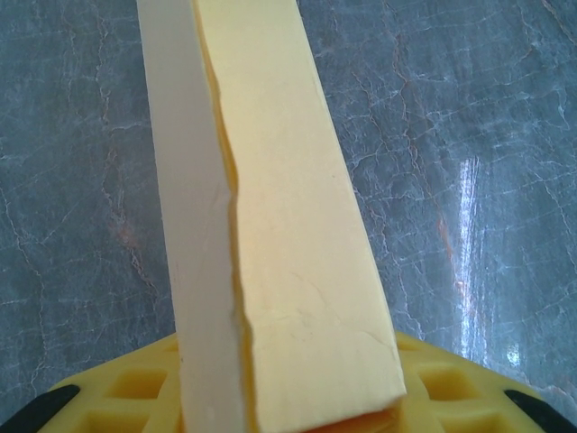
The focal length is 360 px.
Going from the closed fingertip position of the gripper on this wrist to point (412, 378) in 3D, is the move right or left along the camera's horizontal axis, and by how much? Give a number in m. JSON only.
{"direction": "right", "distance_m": 0.023}

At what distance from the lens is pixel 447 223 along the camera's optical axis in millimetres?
190

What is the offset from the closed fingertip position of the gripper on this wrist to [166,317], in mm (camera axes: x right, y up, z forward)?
(-61, -17, 87)

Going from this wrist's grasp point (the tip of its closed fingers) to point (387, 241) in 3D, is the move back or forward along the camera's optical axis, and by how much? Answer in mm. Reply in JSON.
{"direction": "forward", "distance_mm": 94}

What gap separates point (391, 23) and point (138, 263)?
0.662 ft

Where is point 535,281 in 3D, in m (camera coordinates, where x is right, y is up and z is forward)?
(0.132, -0.034, 0.184)

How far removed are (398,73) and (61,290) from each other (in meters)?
0.221

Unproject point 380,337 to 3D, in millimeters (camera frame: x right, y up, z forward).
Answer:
(17, -21, 61)

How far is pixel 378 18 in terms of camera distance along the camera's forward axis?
213mm

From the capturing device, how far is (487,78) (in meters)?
0.206

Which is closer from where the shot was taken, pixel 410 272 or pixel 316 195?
pixel 316 195

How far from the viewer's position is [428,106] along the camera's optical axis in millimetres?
202

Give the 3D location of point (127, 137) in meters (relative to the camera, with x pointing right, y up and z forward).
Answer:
(-0.088, 0.045, 0.198)

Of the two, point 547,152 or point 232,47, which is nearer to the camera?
point 232,47

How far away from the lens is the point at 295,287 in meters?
0.061

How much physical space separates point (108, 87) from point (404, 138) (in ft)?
0.564

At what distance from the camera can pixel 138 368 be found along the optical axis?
0.069 m

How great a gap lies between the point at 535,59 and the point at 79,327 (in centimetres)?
29.5

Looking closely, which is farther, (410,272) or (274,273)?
(410,272)

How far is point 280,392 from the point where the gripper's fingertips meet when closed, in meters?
0.039

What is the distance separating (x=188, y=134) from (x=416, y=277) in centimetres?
15.0

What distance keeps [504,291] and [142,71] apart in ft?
0.768

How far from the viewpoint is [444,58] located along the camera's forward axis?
0.208m

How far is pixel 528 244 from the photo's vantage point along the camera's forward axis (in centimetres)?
18.8

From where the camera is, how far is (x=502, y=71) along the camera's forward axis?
206 mm
